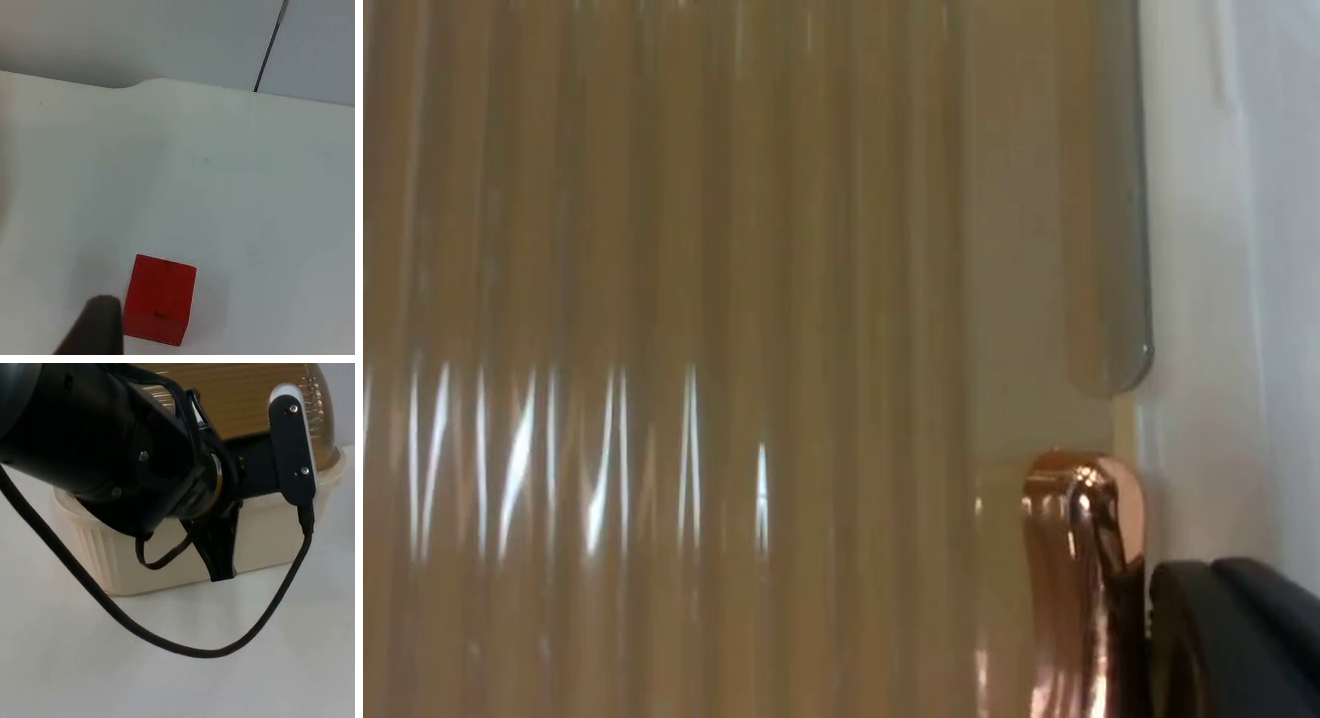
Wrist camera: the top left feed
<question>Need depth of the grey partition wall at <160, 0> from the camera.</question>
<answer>60.2 centimetres</answer>
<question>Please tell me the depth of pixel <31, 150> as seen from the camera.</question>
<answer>60.0 centimetres</answer>
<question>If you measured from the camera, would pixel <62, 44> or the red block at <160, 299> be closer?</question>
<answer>The red block at <160, 299></answer>
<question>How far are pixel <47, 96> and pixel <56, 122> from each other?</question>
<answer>3.9 centimetres</answer>
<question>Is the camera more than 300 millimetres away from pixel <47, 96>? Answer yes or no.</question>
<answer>Yes</answer>
